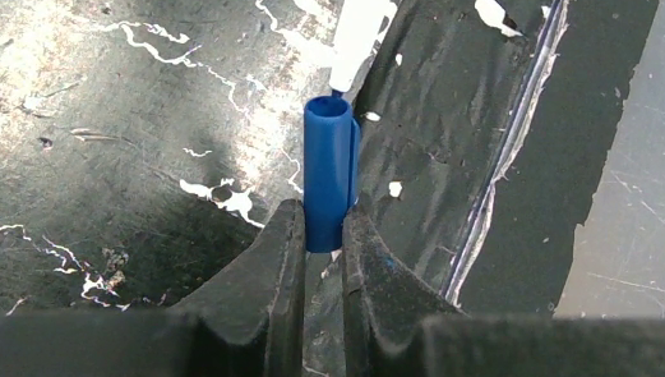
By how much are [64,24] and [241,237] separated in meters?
0.092

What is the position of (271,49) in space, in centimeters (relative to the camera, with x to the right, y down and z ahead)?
(-2.2, -5.1, 19.9)

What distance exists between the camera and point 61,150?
175 millimetres

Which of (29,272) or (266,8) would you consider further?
(266,8)

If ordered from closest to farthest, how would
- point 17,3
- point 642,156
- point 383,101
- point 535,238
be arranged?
1. point 17,3
2. point 383,101
3. point 535,238
4. point 642,156

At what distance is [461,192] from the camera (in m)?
0.233

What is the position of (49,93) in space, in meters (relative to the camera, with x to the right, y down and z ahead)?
(-0.090, -0.030, 0.173)

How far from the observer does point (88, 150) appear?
17.8 centimetres

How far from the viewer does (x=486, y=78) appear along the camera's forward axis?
237mm

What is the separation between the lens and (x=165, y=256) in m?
0.188

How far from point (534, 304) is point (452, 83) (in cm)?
10.3

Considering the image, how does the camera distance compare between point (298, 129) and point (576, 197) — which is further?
point (576, 197)

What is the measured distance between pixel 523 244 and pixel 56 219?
0.605 feet

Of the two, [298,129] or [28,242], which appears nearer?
[28,242]

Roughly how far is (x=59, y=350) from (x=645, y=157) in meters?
0.293

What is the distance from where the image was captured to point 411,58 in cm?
22.4

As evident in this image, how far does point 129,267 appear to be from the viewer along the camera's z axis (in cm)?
18.4

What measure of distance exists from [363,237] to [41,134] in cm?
11.6

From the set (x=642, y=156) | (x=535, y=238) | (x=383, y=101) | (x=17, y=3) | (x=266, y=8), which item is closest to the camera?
(x=17, y=3)

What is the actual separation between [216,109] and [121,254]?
5.8cm

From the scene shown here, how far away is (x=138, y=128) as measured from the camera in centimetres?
18.3

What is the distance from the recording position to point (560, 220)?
25.1 centimetres

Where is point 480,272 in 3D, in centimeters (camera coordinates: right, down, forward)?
(6.2, 3.5, 23.5)
